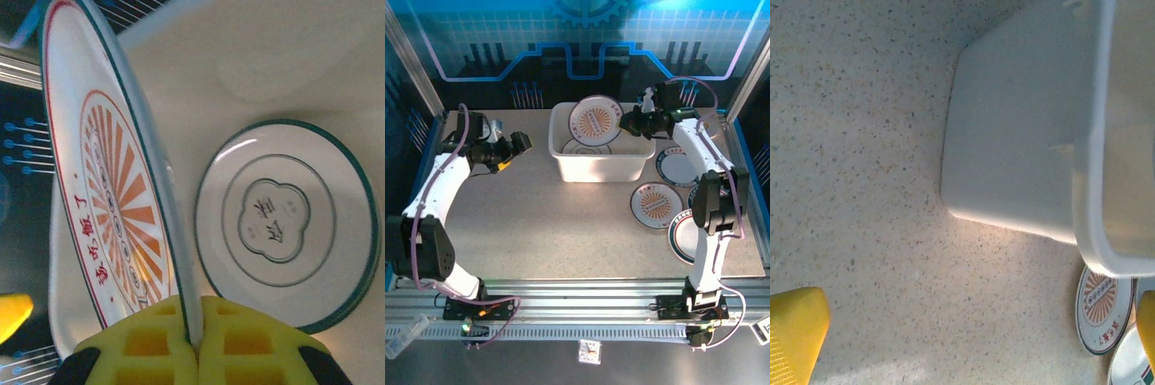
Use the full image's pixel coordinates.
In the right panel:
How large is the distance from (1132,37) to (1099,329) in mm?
424

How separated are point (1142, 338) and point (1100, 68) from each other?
0.138m

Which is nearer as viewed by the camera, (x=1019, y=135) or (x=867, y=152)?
(x=1019, y=135)

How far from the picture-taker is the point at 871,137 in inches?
10.61

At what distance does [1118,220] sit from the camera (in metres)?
0.361

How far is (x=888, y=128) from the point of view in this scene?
0.279m

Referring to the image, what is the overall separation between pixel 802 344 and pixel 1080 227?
13.2 centimetres

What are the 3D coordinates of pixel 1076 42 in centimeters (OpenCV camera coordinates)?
(7.0, -9.2, 18.7)

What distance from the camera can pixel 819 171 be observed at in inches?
9.66

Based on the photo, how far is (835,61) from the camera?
0.251 meters

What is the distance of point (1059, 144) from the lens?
189mm

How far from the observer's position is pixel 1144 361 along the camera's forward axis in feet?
1.887

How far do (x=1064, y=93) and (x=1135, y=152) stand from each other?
0.215 m

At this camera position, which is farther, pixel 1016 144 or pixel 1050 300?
pixel 1050 300

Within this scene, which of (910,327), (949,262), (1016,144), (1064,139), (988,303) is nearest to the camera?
(1064,139)

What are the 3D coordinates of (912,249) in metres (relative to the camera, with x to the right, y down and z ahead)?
(-0.046, 0.053, 0.296)

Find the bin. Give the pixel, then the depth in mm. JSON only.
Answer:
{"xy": [1008, 144], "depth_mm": 237}

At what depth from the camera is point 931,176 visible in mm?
307
